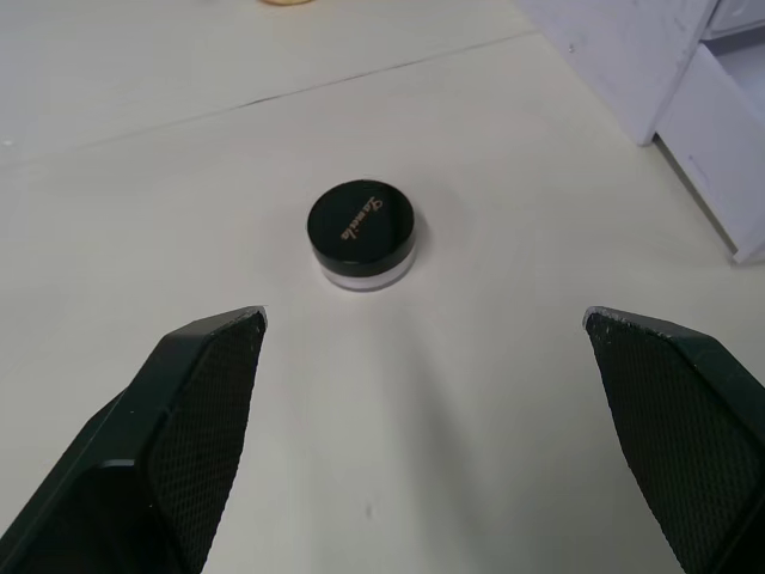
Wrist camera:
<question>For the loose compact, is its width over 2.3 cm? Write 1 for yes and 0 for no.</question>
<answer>1</answer>
